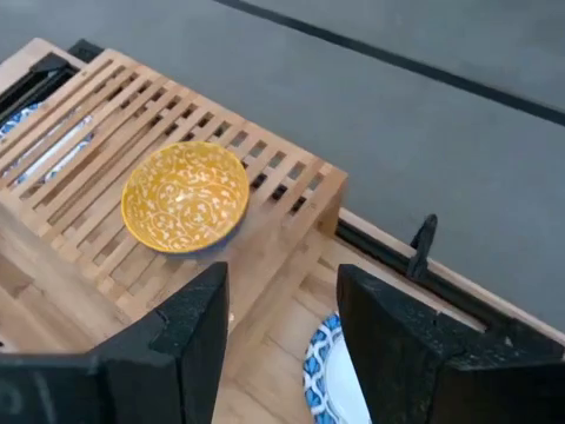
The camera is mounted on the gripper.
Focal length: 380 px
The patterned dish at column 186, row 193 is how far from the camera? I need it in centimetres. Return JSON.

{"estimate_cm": 39.0}

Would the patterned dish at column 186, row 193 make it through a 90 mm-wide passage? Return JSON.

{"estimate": false}

